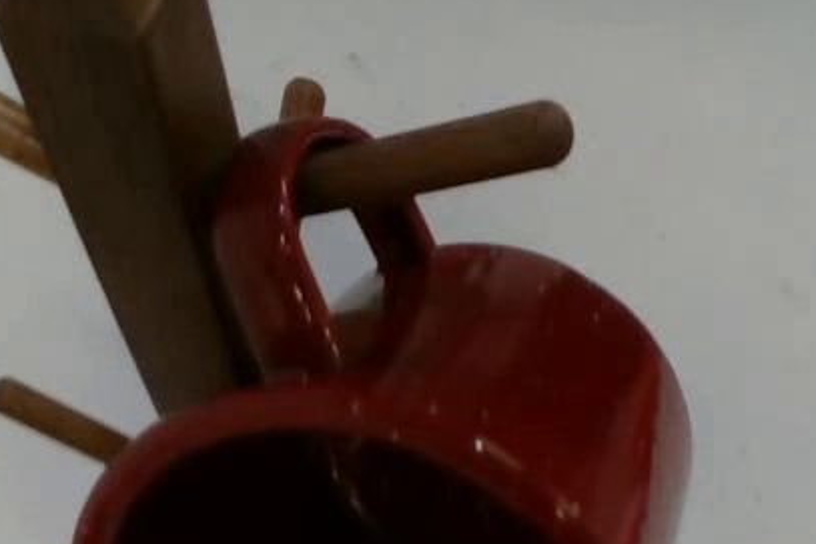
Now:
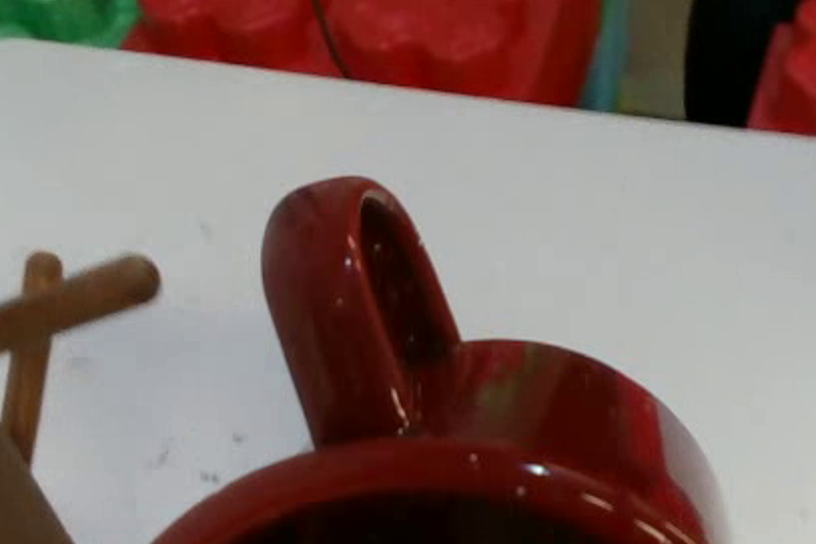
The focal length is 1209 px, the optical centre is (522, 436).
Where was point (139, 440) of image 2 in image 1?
hidden
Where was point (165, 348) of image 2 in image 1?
hidden
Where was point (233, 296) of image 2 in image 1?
hidden
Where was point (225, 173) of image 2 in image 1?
[373, 1]
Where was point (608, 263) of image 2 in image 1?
[792, 140]
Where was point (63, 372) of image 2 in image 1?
hidden
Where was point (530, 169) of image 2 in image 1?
[709, 26]
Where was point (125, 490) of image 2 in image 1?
hidden
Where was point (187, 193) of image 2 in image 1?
[332, 20]
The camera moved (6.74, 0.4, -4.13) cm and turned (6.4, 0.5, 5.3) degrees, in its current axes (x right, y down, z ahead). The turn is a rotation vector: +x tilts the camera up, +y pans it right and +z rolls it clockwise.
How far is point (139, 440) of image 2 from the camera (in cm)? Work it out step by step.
Match in image 1: hidden, so can't triangulate
Depth: about 57.3 cm
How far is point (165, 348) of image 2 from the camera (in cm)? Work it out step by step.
Match in image 1: hidden, so can't triangulate
Depth: about 60.6 cm
